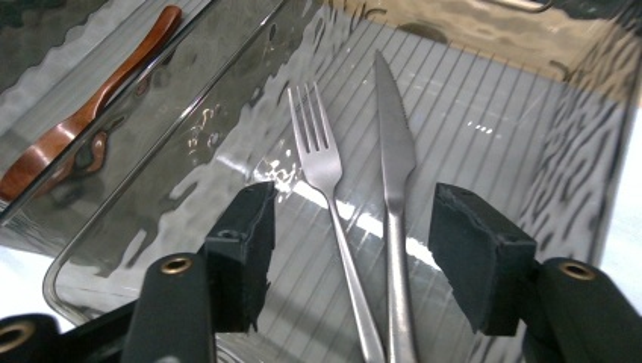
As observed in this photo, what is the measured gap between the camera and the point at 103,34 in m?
0.272

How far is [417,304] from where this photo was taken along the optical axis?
167 mm

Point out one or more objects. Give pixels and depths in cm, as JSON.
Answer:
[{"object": "fork", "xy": [323, 162], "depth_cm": 20.4}]

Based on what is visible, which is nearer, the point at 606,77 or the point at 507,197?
the point at 606,77

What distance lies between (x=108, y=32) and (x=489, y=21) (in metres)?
0.296

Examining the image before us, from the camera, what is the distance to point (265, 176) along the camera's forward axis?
0.667 ft

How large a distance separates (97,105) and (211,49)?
4.25 inches

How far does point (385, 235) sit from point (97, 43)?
0.276 m

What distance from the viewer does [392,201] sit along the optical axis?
7.41 inches

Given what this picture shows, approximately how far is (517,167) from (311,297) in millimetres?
141

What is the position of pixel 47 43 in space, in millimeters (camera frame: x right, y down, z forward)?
(-212, -109, 254)

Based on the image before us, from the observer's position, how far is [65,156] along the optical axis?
0.131m

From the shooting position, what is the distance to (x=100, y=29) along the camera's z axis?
0.895 ft

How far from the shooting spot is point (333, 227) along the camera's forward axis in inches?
7.32

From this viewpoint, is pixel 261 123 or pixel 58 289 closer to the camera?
pixel 58 289

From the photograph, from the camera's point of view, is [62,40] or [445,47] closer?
[445,47]

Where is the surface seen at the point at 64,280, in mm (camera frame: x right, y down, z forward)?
(-90, 35, 115)

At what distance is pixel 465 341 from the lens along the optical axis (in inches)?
6.23
